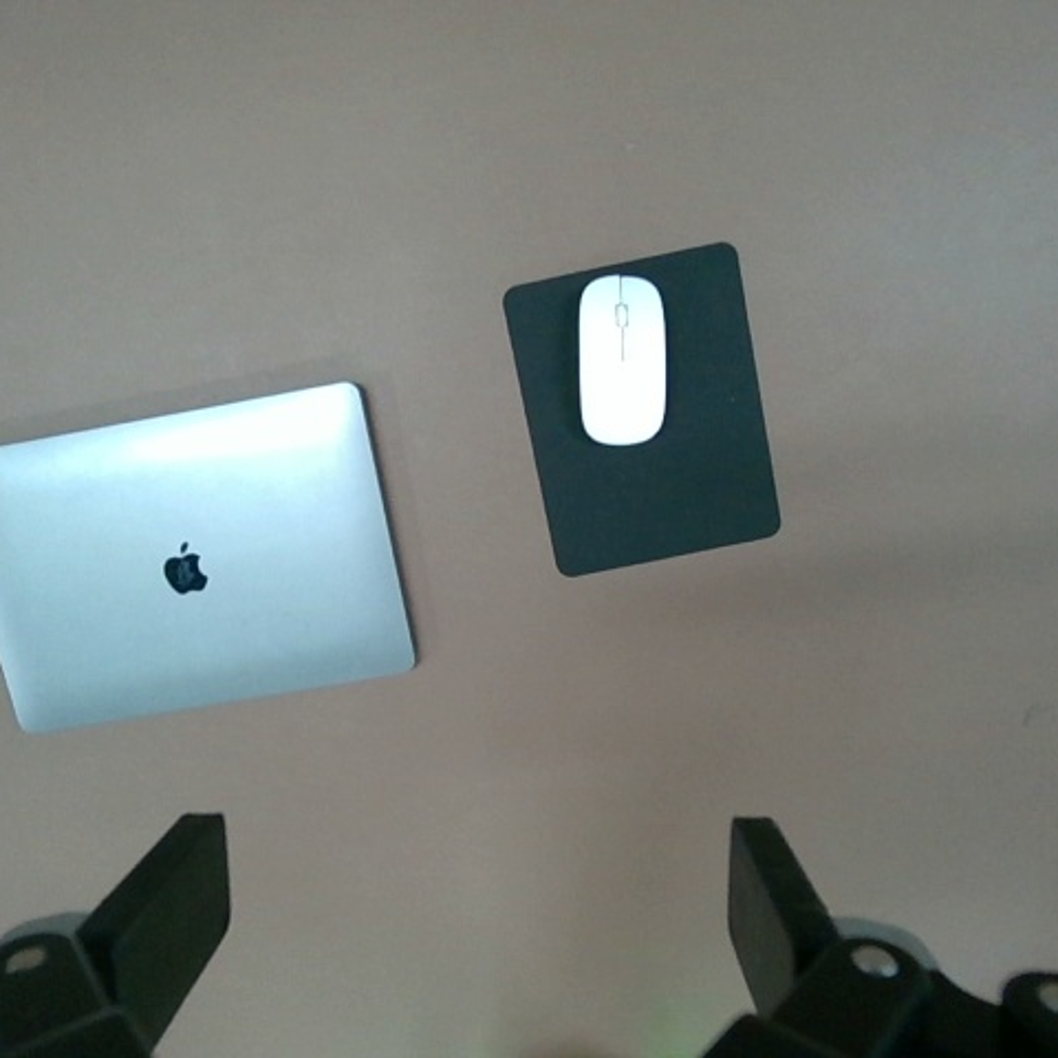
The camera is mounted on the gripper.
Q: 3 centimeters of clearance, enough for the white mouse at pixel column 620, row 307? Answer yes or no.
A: No.
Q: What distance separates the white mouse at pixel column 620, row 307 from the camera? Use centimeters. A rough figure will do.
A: The distance from the camera to the white mouse at pixel column 620, row 307 is 57 centimeters.
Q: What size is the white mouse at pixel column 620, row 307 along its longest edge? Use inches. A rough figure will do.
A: End to end, the white mouse at pixel column 620, row 307 spans about 4 inches.
